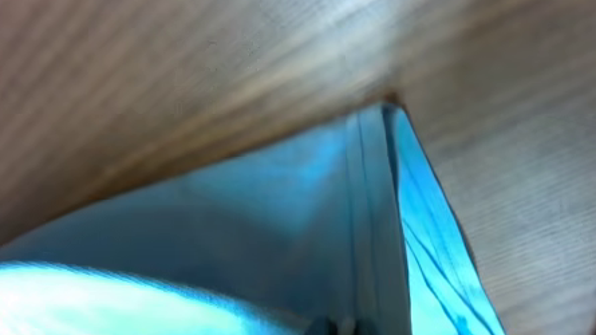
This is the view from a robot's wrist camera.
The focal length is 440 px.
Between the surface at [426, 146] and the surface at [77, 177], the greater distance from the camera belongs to the surface at [77, 177].
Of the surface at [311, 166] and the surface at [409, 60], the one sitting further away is the surface at [311, 166].
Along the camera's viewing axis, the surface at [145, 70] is 20.5 cm out.
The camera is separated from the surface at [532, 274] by 19.7 cm.
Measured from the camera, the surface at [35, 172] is 25.1 cm away.
